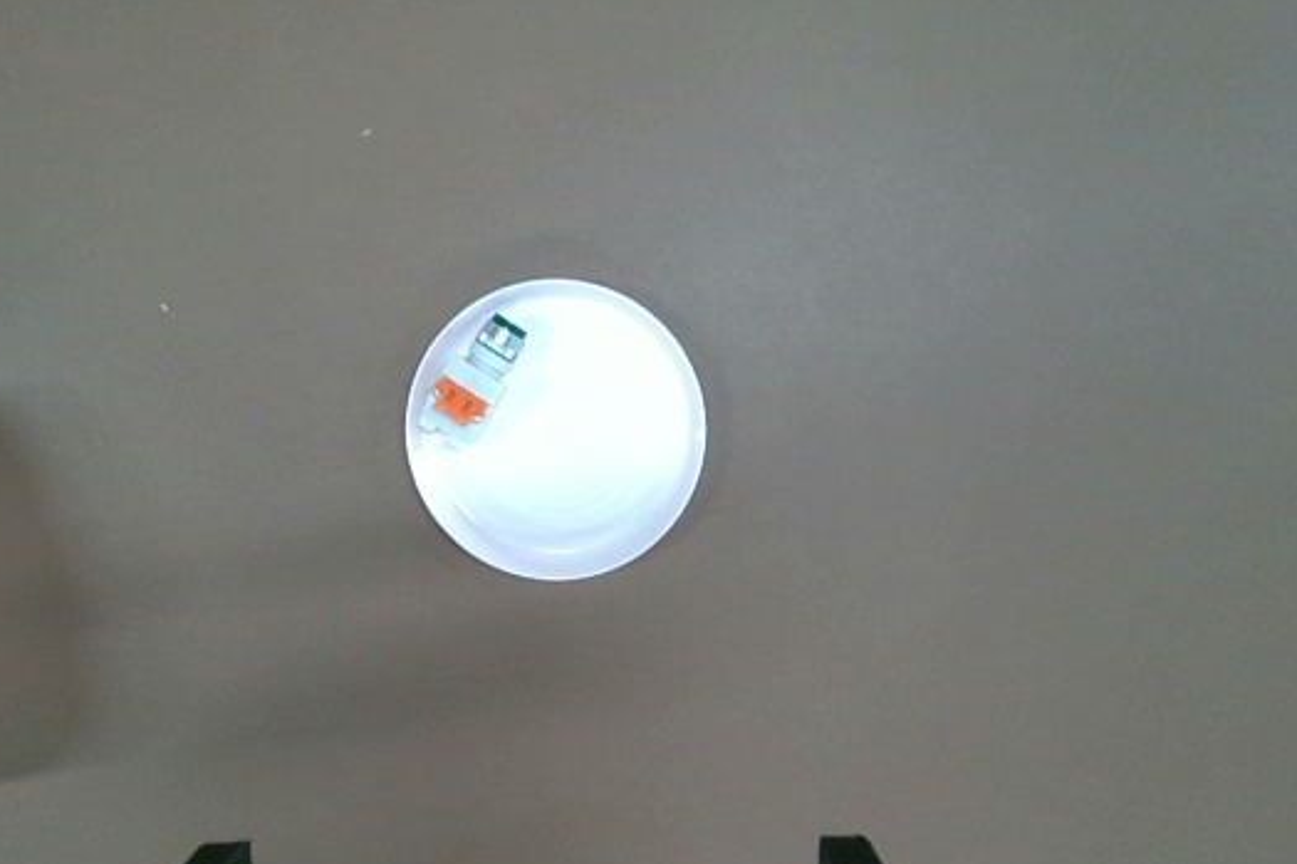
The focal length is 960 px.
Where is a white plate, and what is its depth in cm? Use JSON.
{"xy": [585, 461], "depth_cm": 60.0}
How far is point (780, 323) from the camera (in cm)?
59.2
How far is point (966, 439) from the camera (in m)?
0.60
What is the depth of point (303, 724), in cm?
63.1
